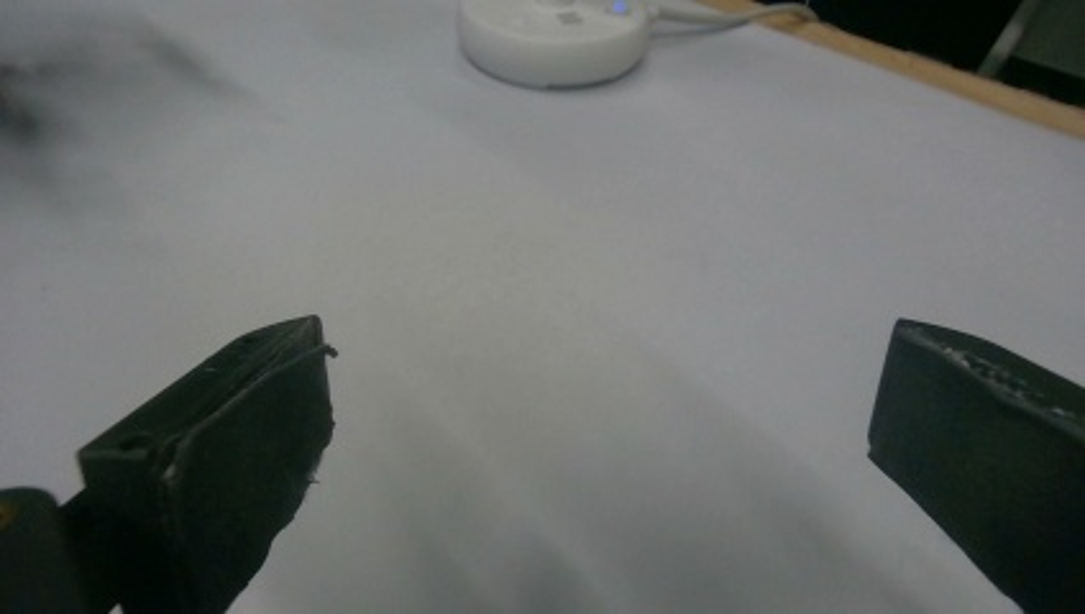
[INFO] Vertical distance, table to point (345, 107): 0.0 cm
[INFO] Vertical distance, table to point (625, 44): 2.4 cm
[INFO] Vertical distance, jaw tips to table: 6.7 cm
